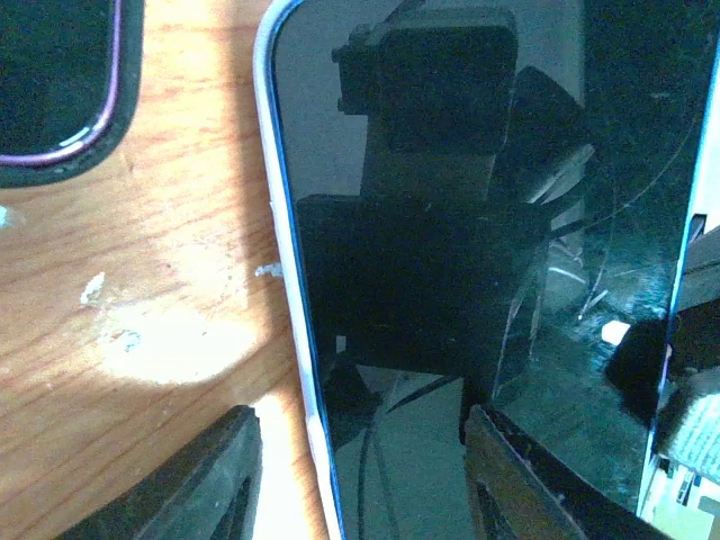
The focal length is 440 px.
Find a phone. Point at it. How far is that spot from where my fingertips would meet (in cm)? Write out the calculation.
Where the fingertips would meet: at (362, 432), depth ~ 9.5 cm
Phone: at (480, 197), depth ~ 8.4 cm
Ahead = object depth - fingertip depth = 8.4 - 9.5 = -1.1 cm
Right of the fingertips ~ 2.2 cm
Down from the fingertips ~ -4.9 cm
Straight-line distance = sqrt(ahead**2 + right**2 + down**2) = sqrt((-1.1)**2 + 2.2**2 + (-4.9)**2) = 5.5 cm
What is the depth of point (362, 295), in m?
0.092
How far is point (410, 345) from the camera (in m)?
0.095
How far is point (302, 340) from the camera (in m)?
0.096
